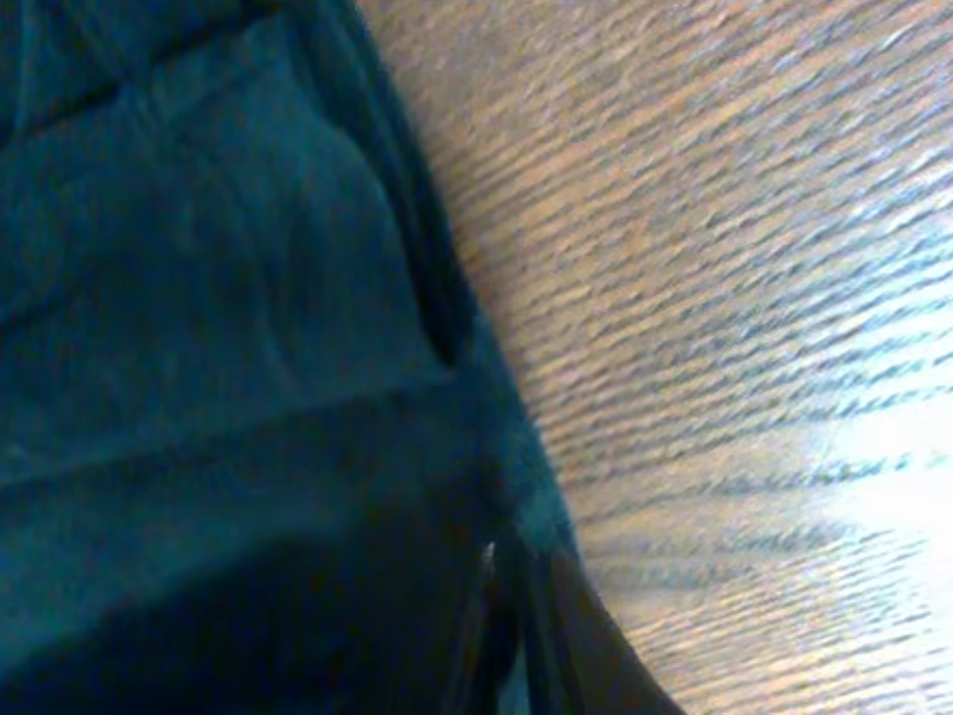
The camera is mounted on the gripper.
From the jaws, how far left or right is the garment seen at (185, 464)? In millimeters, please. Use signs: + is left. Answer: +59
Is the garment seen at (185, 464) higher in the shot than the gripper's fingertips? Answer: yes
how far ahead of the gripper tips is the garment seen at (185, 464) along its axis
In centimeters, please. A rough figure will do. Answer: 3
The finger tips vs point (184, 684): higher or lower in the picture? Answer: higher
